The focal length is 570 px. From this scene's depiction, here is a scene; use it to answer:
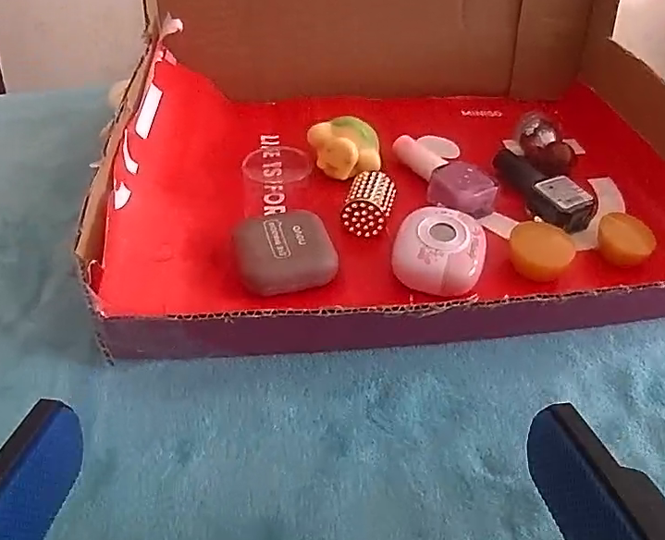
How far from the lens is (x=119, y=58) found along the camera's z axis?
1.27m

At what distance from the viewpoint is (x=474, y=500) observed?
205mm

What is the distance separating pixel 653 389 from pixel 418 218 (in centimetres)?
14.9

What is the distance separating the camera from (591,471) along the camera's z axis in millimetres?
86

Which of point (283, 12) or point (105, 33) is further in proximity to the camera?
point (105, 33)

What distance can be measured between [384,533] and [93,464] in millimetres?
117

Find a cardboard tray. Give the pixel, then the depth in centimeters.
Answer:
[546,320], 25.4 centimeters

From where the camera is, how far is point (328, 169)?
0.34m

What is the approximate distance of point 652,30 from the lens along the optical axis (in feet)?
4.08

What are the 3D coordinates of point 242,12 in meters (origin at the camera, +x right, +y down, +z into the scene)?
(-0.064, -0.189, 0.385)

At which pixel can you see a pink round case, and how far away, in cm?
(438, 250), 27.1 cm

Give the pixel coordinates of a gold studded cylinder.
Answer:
(365, 204)

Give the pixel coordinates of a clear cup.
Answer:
[276, 182]

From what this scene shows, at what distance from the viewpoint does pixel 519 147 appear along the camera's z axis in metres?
0.41

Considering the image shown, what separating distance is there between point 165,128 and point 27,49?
1.20m

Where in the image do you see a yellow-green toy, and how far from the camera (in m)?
(346, 144), 0.326 m

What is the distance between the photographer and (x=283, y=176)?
1.168ft

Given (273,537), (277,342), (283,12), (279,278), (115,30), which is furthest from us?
(115,30)

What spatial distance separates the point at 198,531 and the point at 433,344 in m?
0.13

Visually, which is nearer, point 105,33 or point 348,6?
point 348,6

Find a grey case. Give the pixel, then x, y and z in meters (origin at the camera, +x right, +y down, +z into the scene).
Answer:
(286,254), at (-0.022, -0.007, 0.274)

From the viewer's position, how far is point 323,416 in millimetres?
233

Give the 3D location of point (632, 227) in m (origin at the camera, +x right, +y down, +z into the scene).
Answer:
(0.178, -0.023, 0.304)
